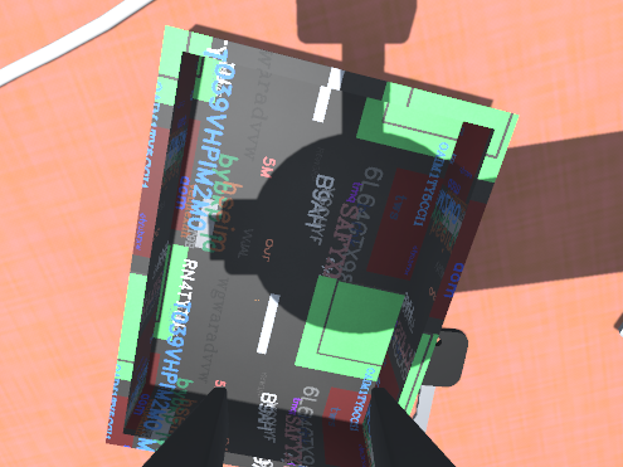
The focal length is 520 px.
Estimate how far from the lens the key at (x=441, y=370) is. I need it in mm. 223mm
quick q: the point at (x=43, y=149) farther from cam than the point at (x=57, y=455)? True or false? false
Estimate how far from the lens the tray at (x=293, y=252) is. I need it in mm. 204mm
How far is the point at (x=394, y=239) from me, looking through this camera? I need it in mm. 203mm
